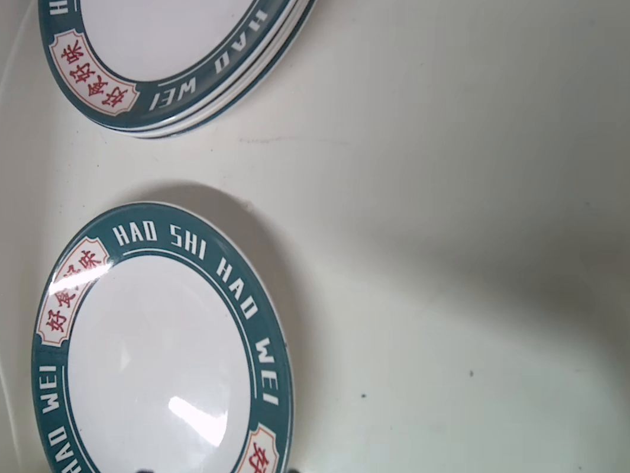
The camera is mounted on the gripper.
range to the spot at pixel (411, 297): 17.5 cm.
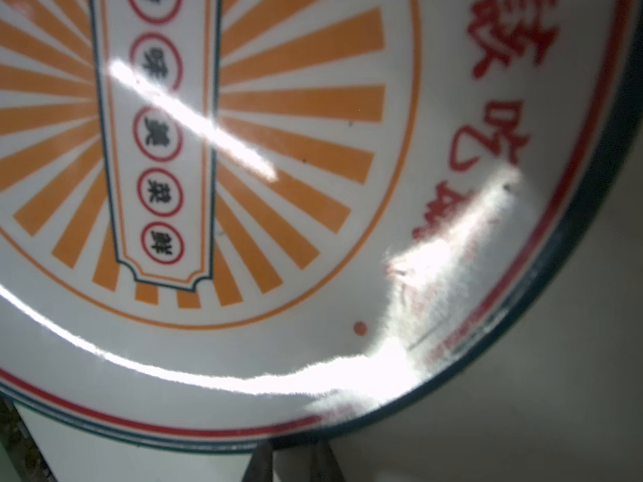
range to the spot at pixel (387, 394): 8.2 cm.
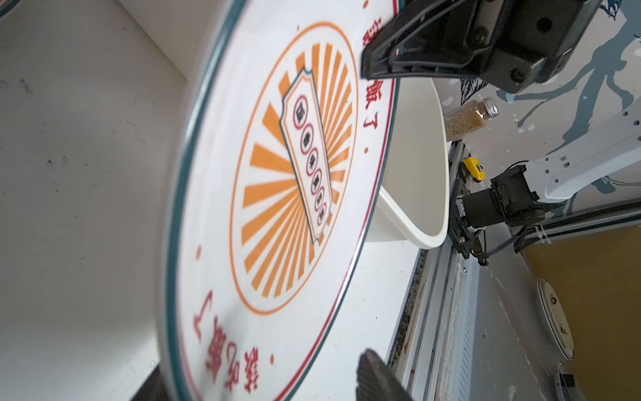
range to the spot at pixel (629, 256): 90.8 cm.
